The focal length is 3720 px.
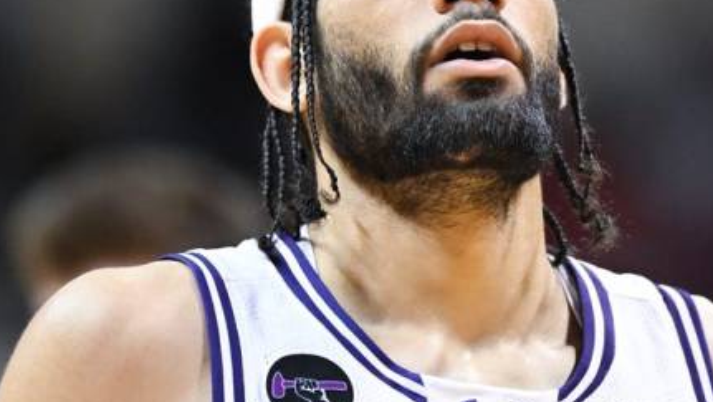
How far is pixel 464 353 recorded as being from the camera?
622 cm

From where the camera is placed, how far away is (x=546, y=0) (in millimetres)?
6555

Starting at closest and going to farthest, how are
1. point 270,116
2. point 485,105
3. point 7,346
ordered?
point 485,105 → point 270,116 → point 7,346

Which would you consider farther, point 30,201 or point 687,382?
point 30,201

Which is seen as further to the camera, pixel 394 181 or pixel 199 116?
pixel 199 116

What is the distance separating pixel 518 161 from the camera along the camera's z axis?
618 centimetres

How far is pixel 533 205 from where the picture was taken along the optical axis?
21.6 ft

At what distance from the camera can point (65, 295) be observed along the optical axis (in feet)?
19.3

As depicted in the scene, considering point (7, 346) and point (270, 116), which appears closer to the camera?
point (270, 116)

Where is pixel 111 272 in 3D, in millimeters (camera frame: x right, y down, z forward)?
(-396, 115, 6025)

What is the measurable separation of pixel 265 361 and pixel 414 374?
27 cm

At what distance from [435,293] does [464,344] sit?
13cm

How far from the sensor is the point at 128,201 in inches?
398

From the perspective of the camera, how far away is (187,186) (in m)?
10.3

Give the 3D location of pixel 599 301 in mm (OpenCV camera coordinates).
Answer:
(432, 179, 6601)

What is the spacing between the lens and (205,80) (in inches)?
642

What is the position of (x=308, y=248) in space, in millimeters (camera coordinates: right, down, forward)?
(-83, 83, 6464)

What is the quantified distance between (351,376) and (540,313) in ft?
2.37

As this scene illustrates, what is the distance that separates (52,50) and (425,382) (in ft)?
36.8

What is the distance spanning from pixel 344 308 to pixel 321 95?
546 millimetres

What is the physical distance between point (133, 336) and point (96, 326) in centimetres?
6

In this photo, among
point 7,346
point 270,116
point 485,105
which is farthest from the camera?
point 7,346

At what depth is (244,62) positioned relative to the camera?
1617cm
